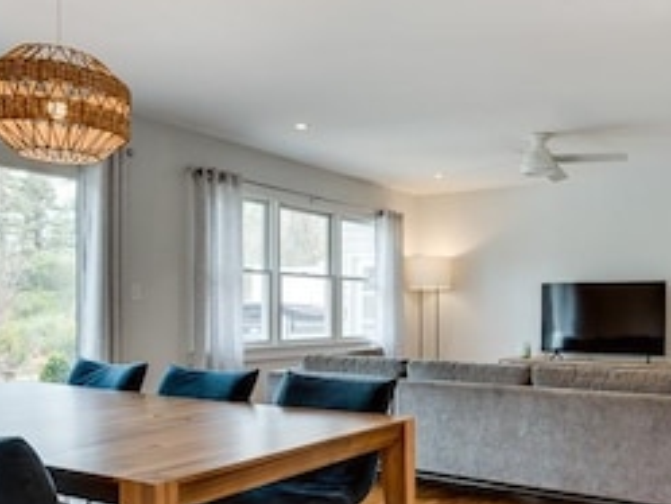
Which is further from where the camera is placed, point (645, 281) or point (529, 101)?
point (645, 281)

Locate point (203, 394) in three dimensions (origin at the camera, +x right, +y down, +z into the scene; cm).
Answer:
(-56, 65, 313)

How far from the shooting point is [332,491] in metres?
2.42

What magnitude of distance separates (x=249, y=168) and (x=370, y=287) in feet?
6.89

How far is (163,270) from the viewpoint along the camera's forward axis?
5183 millimetres

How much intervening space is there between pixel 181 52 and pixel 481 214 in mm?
4534

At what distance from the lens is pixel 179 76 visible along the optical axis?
4.22m

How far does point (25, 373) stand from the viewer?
173 inches

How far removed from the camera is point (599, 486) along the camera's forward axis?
318 cm

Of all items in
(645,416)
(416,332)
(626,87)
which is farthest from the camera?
(416,332)

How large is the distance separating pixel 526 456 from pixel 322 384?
136 cm

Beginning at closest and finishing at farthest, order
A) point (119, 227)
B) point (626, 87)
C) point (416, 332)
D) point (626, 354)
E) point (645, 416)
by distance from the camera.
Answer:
point (645, 416), point (626, 87), point (119, 227), point (626, 354), point (416, 332)

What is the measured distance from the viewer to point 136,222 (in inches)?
198

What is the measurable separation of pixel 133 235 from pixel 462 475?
2.79 m

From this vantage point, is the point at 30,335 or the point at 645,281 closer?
the point at 30,335

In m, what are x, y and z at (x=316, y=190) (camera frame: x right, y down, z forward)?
(-0.12, -0.55, 6.69)

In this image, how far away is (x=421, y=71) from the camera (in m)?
3.90

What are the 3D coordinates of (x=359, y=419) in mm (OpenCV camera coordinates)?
(97, 574, 2293)

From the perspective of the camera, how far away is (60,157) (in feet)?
8.65

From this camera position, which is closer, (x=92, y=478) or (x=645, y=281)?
(x=92, y=478)

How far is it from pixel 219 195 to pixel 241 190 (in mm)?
261

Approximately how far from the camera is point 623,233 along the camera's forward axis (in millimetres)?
6549

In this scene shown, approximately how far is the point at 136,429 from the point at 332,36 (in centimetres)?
212
